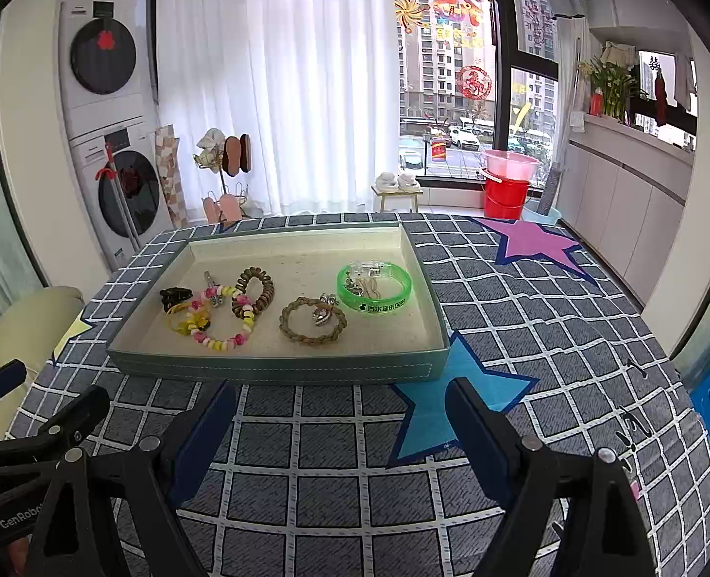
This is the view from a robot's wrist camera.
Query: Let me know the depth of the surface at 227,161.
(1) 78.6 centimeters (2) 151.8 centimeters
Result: (2)
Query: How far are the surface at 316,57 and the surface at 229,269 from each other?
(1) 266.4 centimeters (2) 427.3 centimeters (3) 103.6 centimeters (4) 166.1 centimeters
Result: (4)
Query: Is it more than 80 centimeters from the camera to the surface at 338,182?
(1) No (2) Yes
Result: (2)
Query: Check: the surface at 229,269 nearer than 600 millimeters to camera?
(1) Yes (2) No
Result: (1)
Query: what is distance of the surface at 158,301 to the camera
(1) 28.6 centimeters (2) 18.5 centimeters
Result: (1)
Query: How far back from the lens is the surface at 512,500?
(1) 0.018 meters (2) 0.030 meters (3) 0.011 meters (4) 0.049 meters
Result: (4)
